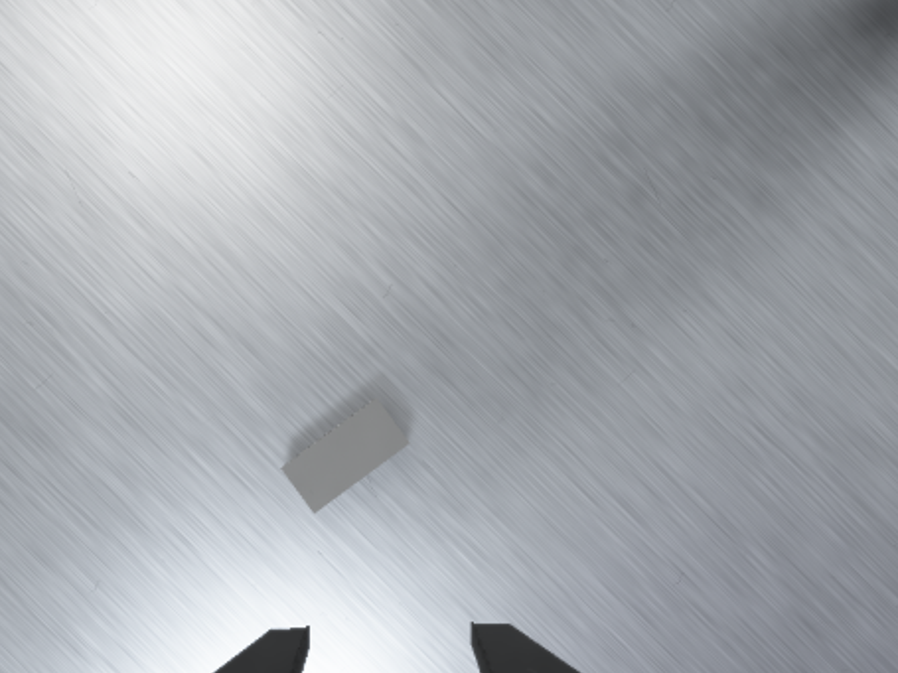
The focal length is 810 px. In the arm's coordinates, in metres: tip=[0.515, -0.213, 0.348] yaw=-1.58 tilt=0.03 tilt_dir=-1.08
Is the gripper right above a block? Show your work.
Block: pixel (344, 454)
Going straight down, the gripper lands at: (375, 481)
Offset right in the picture ≈ -0.015 m
Offset up in the picture ≈ 0.016 m
Picture right, in the arm's axes = (cos(yaw), sin(yaw)) = (cos(-1.58), sin(-1.58)) = (-0.009, -1.000)
Picture up, in the arm's axes = (-sin(yaw), cos(yaw)) = (1.000, -0.009)
Move = offset right · picture right + offset up · picture up = -0.015 · (-0.009, -1.000) + 0.016 · (1.000, -0.009) = (0.016, 0.015) m
Target = tip + move = (0.515, -0.213) + (0.016, 0.015) = (0.531, -0.198) m
Distance to move = √(0.016² + 0.015²) = 0.022 m
Lined up (within 0.02 m)? 0.022 ≥ 0.02, so no
